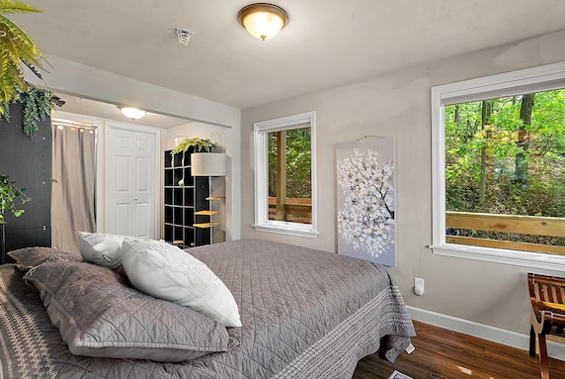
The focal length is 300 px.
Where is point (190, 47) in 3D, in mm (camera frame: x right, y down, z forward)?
(-763, -1165, 2421)

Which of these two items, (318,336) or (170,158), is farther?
(170,158)

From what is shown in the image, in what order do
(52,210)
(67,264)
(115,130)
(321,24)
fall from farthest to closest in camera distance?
(115,130)
(52,210)
(321,24)
(67,264)

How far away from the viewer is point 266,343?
1.20 meters

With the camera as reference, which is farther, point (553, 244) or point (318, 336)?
point (553, 244)

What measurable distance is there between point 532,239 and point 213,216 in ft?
12.7

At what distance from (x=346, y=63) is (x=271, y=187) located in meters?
2.02

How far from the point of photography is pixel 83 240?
4.98ft

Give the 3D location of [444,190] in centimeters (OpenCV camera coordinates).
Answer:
(150, 1, 276)

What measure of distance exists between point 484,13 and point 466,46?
51 centimetres

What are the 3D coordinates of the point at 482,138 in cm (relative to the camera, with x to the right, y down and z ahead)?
(181, -47, 269)

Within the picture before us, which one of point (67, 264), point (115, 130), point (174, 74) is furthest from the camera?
point (115, 130)

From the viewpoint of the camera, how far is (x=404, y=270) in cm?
295

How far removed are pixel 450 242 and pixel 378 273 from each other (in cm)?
110

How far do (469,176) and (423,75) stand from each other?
1.03 meters

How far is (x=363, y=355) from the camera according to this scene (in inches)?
70.5

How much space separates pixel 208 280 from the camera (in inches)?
48.1

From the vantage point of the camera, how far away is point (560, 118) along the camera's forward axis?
234 cm

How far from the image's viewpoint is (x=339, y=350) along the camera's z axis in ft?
5.14

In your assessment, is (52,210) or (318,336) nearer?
(318,336)

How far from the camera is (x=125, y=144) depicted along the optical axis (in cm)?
516

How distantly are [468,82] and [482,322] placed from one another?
80.6 inches

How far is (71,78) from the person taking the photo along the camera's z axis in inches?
105
